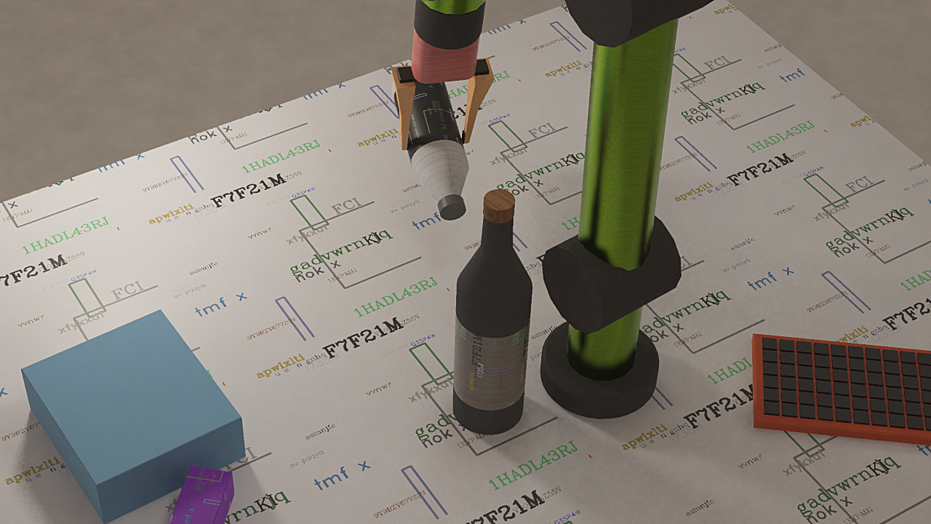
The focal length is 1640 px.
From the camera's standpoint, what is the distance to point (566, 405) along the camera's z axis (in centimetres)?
175.4

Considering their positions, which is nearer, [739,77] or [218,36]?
[739,77]

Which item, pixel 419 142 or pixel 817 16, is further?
pixel 817 16

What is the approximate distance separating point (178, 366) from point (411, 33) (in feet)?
5.989

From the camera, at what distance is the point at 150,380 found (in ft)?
5.554

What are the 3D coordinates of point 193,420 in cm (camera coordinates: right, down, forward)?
(-27.5, 16.0, 165.7)

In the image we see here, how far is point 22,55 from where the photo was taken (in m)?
3.338

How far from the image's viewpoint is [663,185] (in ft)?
6.658

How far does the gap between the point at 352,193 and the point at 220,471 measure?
47.5 cm

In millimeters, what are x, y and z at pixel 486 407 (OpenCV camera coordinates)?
(22, 151, 1704)

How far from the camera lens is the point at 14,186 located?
10.017 feet

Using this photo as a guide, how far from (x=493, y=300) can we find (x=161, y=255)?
1.635ft

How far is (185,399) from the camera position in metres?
1.676

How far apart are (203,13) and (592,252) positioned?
2.017 meters

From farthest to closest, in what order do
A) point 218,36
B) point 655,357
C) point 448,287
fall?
point 218,36 → point 448,287 → point 655,357

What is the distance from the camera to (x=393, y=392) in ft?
5.823

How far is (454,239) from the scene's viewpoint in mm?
1950

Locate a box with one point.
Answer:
(133, 414)
